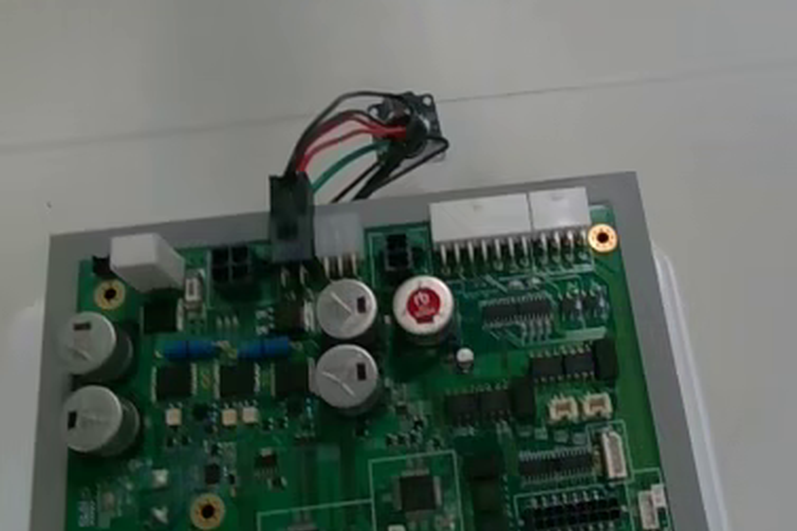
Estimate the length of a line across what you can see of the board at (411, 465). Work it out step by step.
True size ≈ 17.3 cm
Endpoints: (69, 512), (653, 433)
Apparent size = √((653 - 69)² + (512 - 433)²) = 589 px
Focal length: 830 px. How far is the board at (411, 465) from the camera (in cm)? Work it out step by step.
Distance from the camera = focal length × true size / apparent size = 830 × 17.3 / 589 = 24.4 cm
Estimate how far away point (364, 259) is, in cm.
26.5
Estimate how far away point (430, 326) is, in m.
0.243
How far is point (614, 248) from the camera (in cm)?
27.0
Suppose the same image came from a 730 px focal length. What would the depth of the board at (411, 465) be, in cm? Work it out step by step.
Distance from the camera = focal length × true size / apparent size = 730 × 17.3 / 589 = 21.4 cm
